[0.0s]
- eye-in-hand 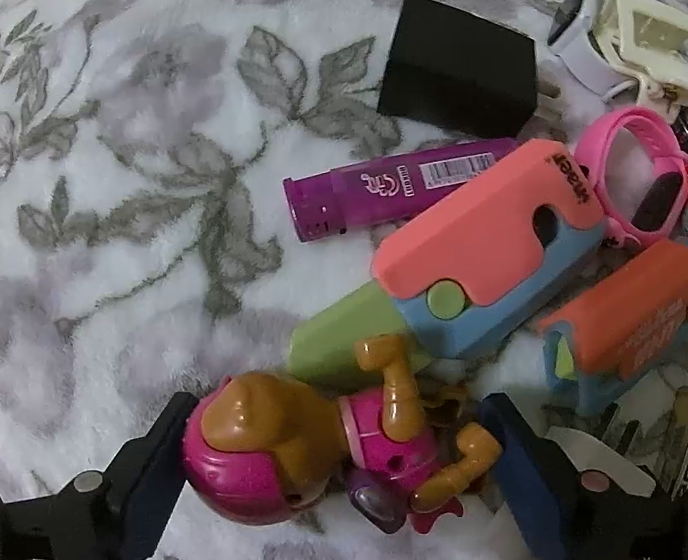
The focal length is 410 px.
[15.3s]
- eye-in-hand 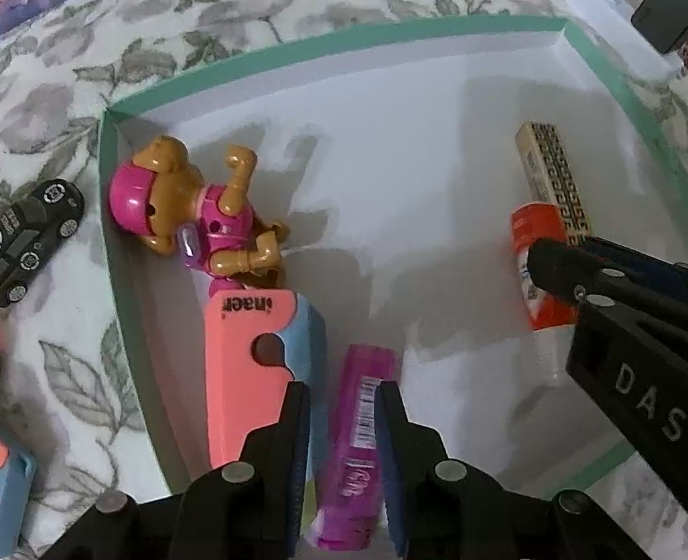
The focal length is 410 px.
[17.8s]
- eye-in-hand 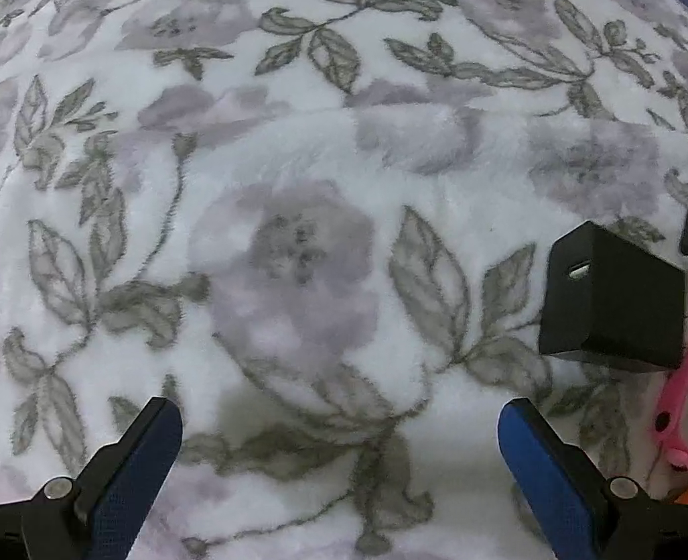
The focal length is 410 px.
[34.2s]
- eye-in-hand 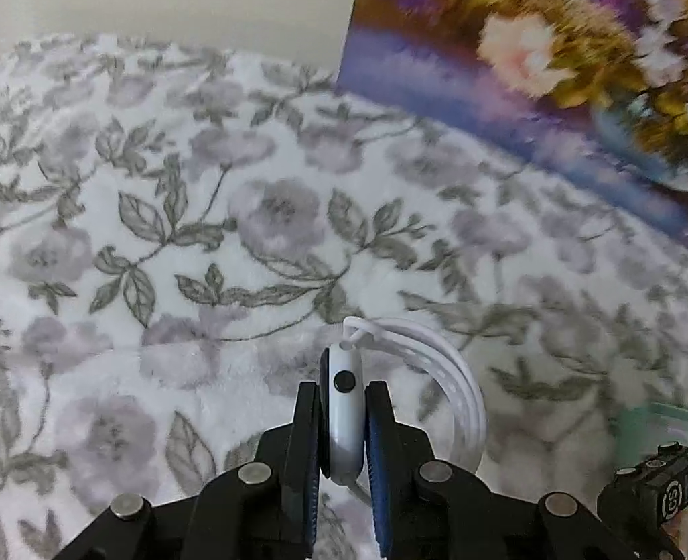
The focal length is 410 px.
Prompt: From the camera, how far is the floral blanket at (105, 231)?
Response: 25.3 centimetres

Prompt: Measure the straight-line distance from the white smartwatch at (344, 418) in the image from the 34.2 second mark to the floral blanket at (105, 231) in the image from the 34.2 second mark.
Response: 23.8 centimetres

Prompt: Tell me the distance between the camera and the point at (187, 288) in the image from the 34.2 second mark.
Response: 24.2 centimetres

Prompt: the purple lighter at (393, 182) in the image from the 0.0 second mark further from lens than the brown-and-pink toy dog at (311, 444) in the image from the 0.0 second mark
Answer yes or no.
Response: yes

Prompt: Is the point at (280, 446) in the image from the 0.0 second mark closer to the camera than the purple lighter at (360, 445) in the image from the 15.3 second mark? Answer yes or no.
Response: yes

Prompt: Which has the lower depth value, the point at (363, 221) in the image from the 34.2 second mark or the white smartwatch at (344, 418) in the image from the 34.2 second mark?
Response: the white smartwatch at (344, 418) in the image from the 34.2 second mark

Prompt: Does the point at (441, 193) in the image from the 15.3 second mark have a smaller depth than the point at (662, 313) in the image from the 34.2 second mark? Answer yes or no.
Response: yes

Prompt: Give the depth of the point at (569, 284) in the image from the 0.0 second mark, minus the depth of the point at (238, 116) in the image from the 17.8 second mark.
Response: -2.6 centimetres

